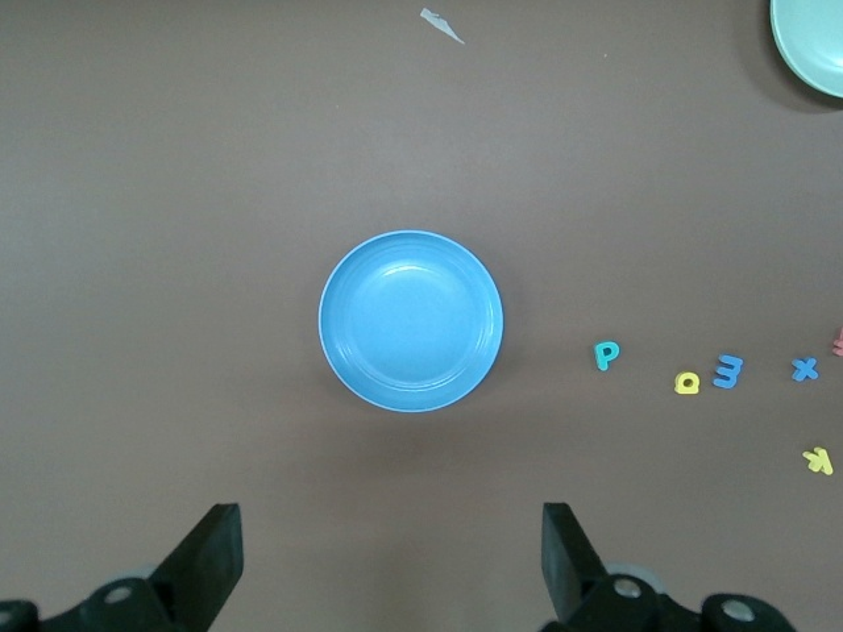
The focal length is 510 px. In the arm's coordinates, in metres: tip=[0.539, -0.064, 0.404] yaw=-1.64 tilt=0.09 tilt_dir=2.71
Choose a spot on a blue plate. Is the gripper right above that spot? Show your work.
Blue plate: pixel (412, 319)
Spot straight below the gripper: (428, 315)
Offset right in the picture ≈ -0.017 m
Offset up in the picture ≈ -0.005 m
Picture right, in the arm's axes = (cos(yaw), sin(yaw)) = (cos(-1.64), sin(-1.64)) = (-0.069, -0.998)
Picture up, in the arm's axes = (-sin(yaw), cos(yaw)) = (0.998, -0.069)
Move = offset right × picture right + offset up × picture up = -0.017 × (-0.069, -0.998) + (-0.005) × (0.998, -0.069) = (-0.004, 0.017) m
Goal = tip + move = (0.539, -0.064) + (-0.004, 0.017) = (0.535, -0.047) m
Distance to move = √((-0.004)² + 0.017²) = 0.017 m
Lined up (within 0.02 m)? 0.017 < 0.02, so yes
